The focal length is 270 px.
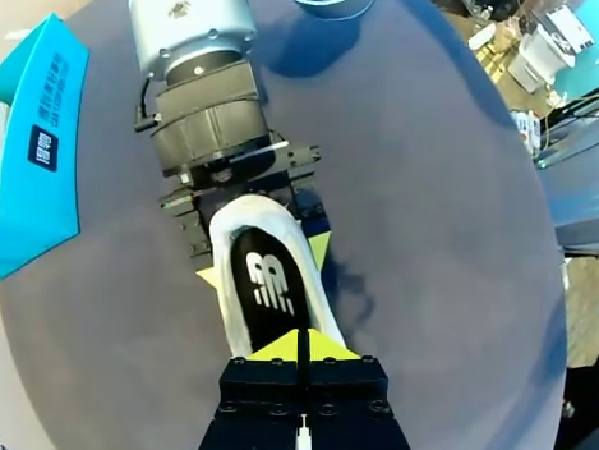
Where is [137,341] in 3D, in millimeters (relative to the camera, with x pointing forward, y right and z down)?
(253, -191, 136)

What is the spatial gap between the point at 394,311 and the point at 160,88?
1.311 ft

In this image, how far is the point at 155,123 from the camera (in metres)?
0.184

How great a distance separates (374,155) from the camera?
283 mm

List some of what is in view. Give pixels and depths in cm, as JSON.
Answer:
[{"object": "black insole", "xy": [271, 279], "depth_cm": 22.7}]

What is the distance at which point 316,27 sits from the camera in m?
0.311

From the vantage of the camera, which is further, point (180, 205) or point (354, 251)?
point (354, 251)

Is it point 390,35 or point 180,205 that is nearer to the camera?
point 180,205

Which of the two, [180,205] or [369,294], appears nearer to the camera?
[180,205]

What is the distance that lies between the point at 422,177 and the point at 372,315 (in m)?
0.161

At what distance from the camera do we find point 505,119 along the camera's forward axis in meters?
0.293

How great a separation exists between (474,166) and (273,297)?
282 mm

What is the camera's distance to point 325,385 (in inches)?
2.88

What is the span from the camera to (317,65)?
0.300 m

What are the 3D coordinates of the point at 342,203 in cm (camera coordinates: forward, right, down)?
(27.5, 4.5, -2.2)

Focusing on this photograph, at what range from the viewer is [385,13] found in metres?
0.319

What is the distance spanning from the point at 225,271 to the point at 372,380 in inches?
5.49

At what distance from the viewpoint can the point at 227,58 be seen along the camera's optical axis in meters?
0.158
